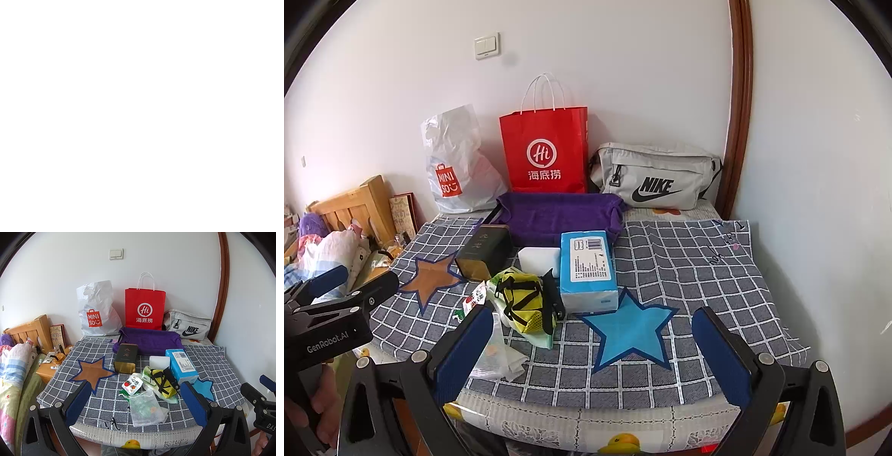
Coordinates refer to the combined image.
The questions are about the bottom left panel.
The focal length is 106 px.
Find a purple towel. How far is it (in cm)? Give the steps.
Pixel: (150, 340)
Edge pixels: (118, 340), (182, 344)
Size in pixels = sqrt((182 - 118)^2 + (344 - 340)^2) = 64 px
Physical size: about 34.4 cm
Distance = focal length * physical size / size in pixels = 106 * 34.4 / 64 = 57.0 cm
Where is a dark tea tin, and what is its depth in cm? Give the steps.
Pixel: (126, 358)
Edge pixels: (115, 357), (136, 360)
Size in pixels = sqrt((136 - 115)^2 + (360 - 357)^2) = 21 px
Physical size: about 7.6 cm
Distance = focal length * physical size / size in pixels = 106 * 7.6 / 21 = 38.4 cm
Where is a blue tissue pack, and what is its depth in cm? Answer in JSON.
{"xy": [182, 365], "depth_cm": 36.7}
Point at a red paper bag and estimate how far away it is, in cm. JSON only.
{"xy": [144, 309], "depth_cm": 57.0}
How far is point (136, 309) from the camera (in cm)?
57.2
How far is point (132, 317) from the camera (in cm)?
60.4
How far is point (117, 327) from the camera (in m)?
0.610
